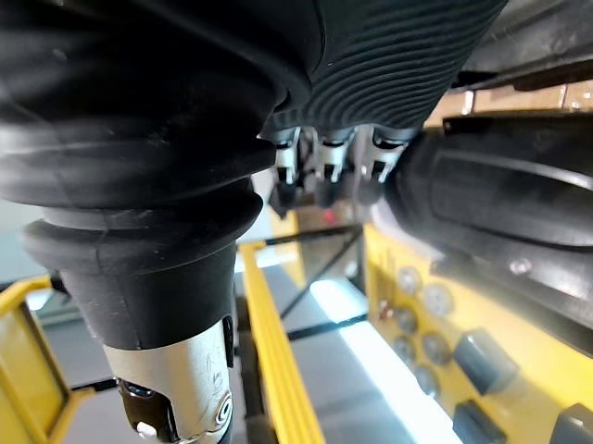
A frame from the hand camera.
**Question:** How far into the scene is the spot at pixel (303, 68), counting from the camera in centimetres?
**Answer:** 6.4

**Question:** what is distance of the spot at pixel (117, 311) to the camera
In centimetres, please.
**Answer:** 6.1

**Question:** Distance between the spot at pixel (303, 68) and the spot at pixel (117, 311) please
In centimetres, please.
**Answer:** 6.8

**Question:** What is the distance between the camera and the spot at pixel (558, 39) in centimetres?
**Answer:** 20.0

